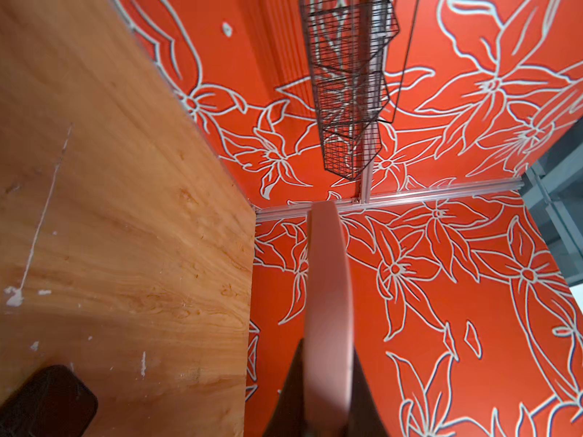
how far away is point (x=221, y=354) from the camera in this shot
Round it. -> 22 in.
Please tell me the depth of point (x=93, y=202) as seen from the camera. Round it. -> 12 in.
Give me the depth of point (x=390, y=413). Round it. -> 25 in.
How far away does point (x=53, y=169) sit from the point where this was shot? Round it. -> 11 in.
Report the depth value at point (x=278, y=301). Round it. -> 32 in.
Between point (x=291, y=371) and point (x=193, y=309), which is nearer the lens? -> Point (x=291, y=371).
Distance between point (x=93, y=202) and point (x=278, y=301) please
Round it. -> 24 in.
